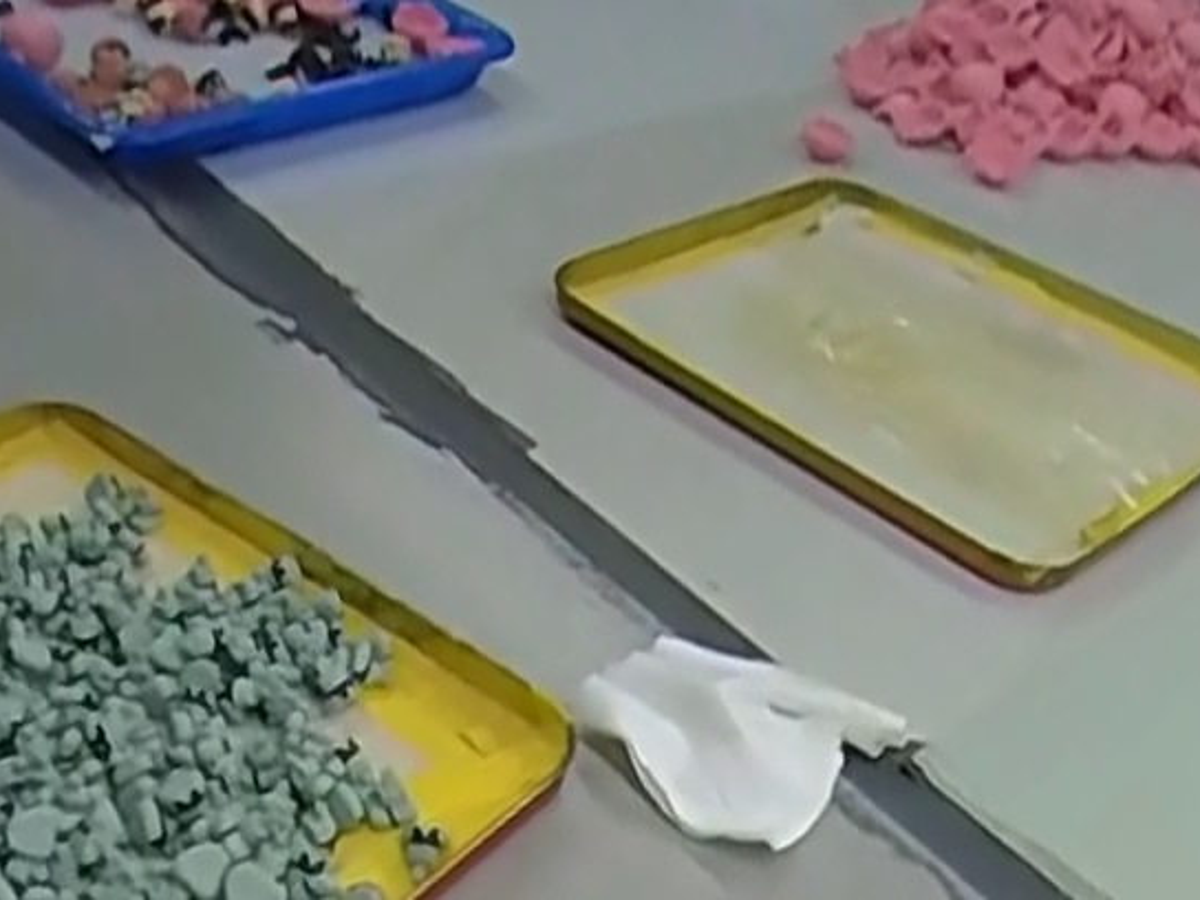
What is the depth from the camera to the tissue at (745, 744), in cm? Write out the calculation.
Edges: (574, 700), (914, 739)
Real span parallel to the image plane ≈ 9.7 cm
Apparent span = √((914 - 574)² + (739 - 700)²) = 342 px
Focal length ≈ 1580 px
Depth = focal length · real span / apparent span = 1580 · 9.7 / 342 = 44.8 cm
